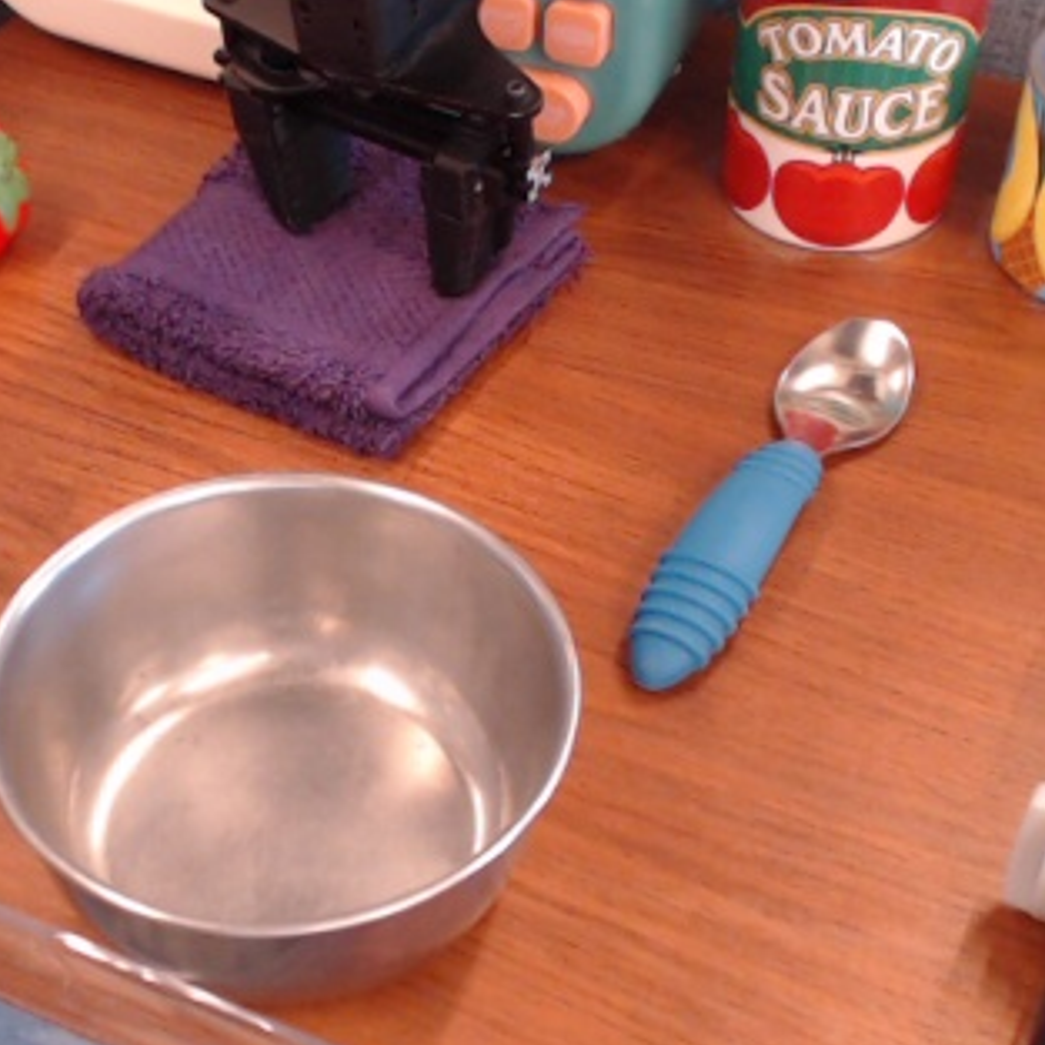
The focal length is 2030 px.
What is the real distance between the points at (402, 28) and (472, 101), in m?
0.026
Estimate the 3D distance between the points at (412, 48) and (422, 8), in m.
0.010
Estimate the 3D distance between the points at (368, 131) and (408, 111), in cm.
1.4
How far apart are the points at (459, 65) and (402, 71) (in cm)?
1.4
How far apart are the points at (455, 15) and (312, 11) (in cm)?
3.9
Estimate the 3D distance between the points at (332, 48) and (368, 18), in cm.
1.9
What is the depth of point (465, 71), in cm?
49.7
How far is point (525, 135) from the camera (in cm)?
49.6
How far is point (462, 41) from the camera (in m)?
0.504
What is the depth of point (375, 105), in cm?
52.2
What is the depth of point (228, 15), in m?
0.525
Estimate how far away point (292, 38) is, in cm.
51.4
